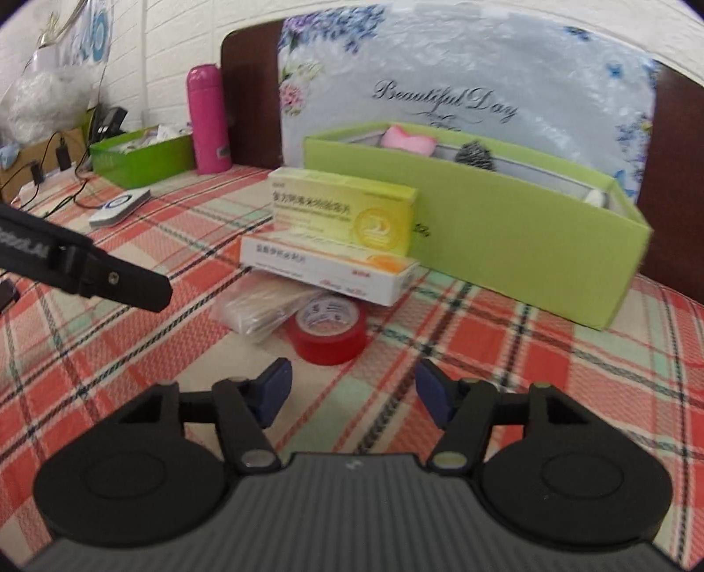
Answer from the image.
What's the depth of point x=592, y=278 in this frame? Tell me briefly.

Roughly 18.2 cm.

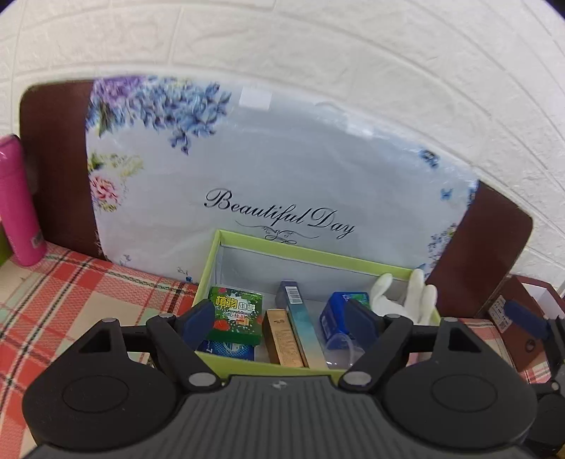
What's the depth of point x=129, y=176 in this frame? Tell me briefly.

Roughly 26.1 cm.

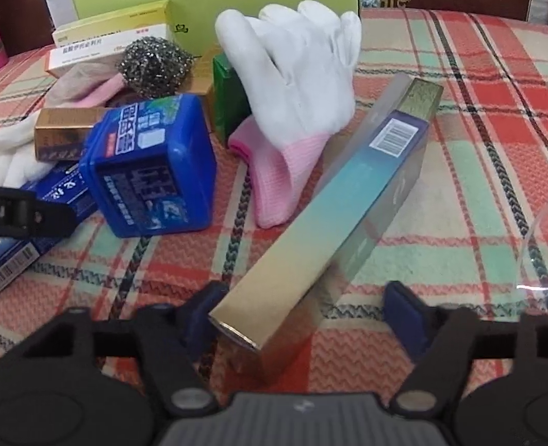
What's the depth of point x=370, y=237 in this frame? Tell me briefly.

Roughly 16.9 cm.

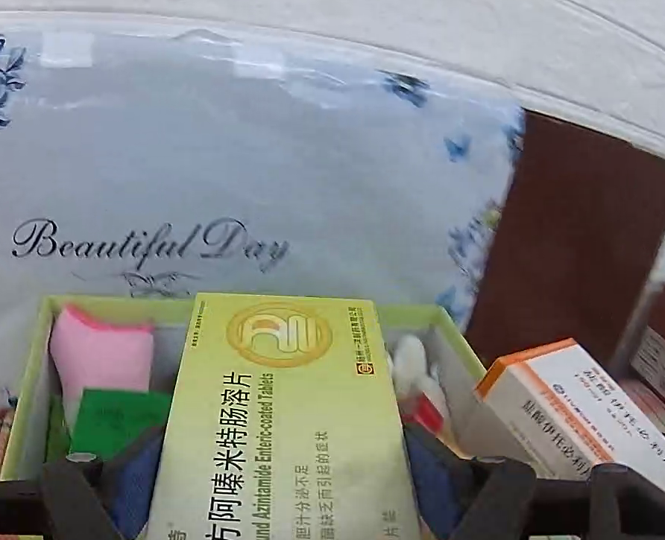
What's the depth of point x=207, y=61 in this frame? Tell me briefly.

Roughly 29.1 cm.

